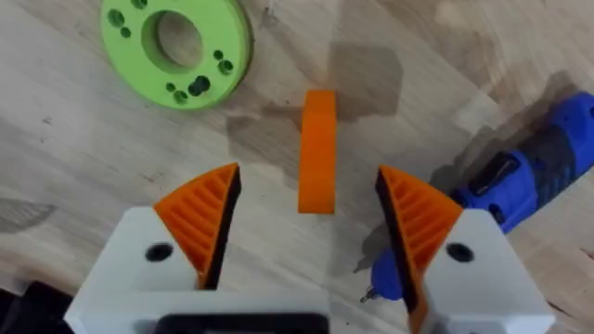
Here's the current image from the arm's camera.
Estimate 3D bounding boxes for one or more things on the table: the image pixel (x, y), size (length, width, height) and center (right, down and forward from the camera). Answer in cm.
- orange rectangular block: [316, 183]; [4.0, 1.9, 9.0]; [1.3, -1.7, 20.7] cm

